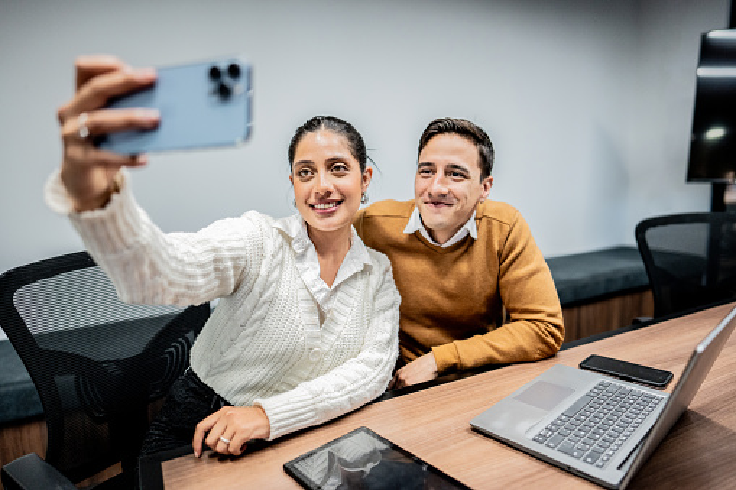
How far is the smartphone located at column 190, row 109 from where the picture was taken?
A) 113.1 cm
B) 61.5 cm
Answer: B
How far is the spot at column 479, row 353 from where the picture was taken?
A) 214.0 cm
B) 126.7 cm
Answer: B
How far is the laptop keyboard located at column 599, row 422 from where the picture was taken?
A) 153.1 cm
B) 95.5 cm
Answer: B
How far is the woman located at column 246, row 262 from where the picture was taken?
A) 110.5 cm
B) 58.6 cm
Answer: A
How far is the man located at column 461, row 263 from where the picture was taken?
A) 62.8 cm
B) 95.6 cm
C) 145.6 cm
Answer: C
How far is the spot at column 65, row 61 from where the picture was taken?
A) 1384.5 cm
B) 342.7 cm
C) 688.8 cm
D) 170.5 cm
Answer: D
